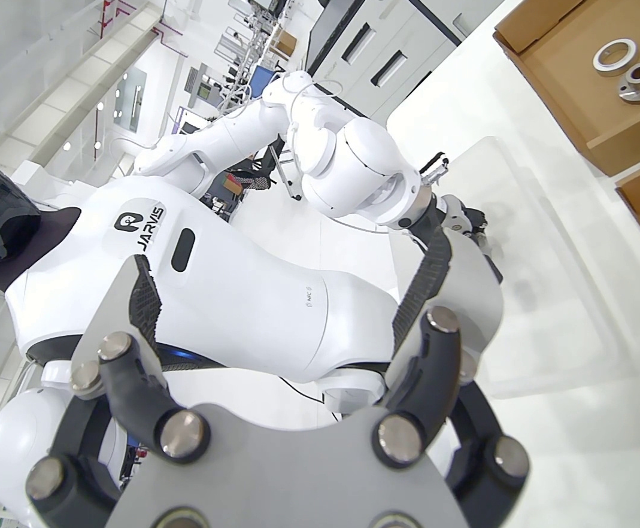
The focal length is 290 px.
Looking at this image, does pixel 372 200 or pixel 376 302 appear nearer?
pixel 372 200

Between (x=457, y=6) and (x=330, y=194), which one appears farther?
(x=457, y=6)

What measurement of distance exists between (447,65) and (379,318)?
60.0cm

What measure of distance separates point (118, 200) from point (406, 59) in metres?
0.895

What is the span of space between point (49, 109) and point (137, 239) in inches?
227.57

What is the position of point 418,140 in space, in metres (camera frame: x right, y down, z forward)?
(0.219, -0.278, 0.644)

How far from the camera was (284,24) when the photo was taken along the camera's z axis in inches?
143.94

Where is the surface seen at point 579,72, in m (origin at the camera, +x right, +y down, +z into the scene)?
(0.373, -0.272, 0.388)

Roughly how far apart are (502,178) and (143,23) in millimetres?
6975

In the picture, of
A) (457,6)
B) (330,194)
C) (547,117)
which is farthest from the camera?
(457,6)

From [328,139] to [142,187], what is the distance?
298mm

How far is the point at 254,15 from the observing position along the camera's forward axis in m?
3.746

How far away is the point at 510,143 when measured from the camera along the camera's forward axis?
455 mm

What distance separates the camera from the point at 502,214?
1.427 feet

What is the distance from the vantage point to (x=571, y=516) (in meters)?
0.277

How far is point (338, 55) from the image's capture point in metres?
0.818

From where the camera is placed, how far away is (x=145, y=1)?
4505mm

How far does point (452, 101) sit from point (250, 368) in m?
0.663

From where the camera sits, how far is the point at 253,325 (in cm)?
44.0

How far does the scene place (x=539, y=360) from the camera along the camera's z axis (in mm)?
346

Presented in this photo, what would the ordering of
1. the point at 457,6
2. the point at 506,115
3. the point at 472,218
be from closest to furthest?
1. the point at 472,218
2. the point at 506,115
3. the point at 457,6

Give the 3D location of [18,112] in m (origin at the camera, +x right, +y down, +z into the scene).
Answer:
(-4.562, -2.274, 3.567)

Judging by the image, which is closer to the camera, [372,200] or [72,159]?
[372,200]
